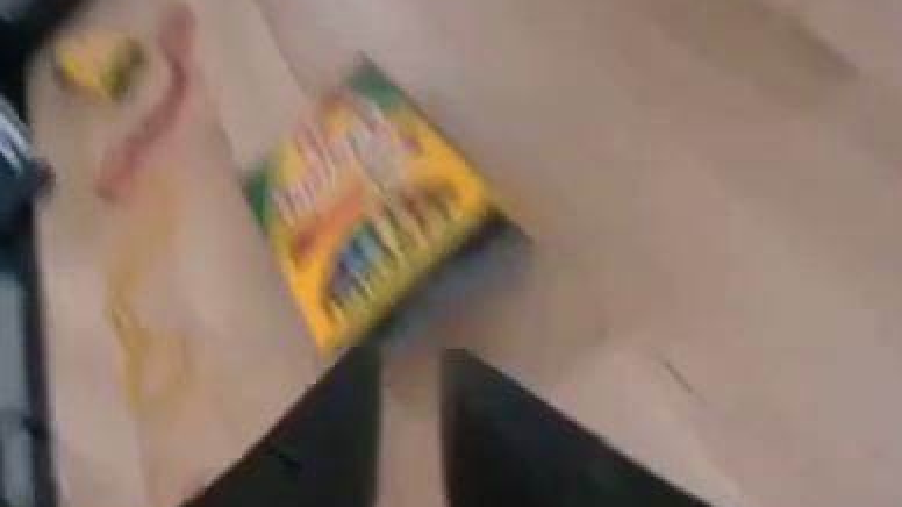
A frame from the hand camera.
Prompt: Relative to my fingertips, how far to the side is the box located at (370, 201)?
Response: left 3 millimetres

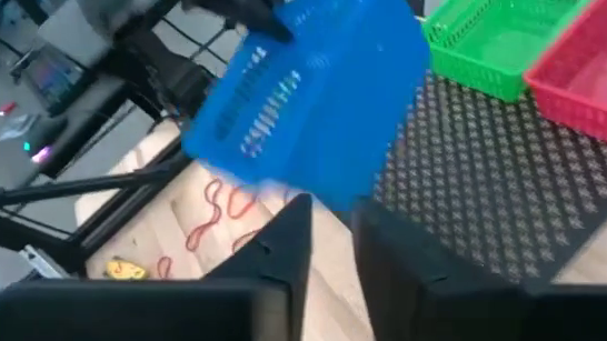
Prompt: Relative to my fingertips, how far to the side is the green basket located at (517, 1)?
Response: right 223 millimetres

